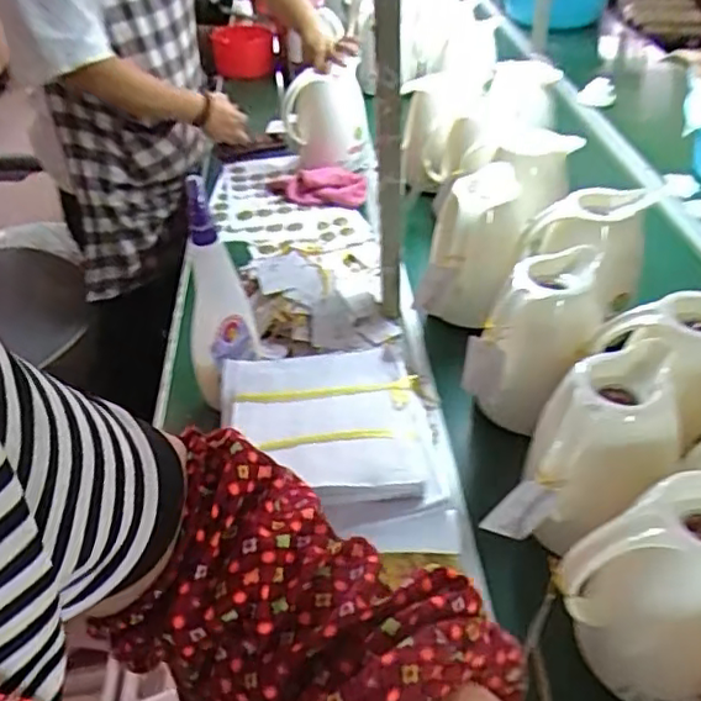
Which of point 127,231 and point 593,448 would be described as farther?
point 127,231

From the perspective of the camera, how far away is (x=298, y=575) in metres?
0.330

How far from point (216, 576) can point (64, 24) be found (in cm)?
95.1

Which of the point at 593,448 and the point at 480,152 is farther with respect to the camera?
the point at 480,152

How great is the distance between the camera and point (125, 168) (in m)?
1.259

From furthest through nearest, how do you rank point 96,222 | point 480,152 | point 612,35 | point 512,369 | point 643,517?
1. point 612,35
2. point 96,222
3. point 480,152
4. point 512,369
5. point 643,517

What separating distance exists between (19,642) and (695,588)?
0.494 meters

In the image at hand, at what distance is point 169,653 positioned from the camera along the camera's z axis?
1.147 feet

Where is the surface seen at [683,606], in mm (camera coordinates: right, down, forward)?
(265, 204, 562)

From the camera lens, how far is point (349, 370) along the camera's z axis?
821 millimetres

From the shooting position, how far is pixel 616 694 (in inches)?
25.29

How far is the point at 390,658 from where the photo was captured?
11.51 inches

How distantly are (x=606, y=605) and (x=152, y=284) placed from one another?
1092mm

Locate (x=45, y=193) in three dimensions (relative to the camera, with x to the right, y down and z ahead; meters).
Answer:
(-0.644, -0.332, 1.490)

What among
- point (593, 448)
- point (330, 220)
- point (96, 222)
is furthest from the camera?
point (96, 222)

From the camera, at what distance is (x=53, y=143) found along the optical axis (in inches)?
50.66

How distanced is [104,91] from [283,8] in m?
0.320

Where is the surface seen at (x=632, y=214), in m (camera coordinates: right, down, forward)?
(0.355, -0.172, 0.890)

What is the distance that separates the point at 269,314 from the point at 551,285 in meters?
0.384

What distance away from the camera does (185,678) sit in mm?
354

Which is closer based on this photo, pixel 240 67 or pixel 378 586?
pixel 378 586

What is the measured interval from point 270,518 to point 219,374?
0.539 metres

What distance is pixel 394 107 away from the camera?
2.517ft
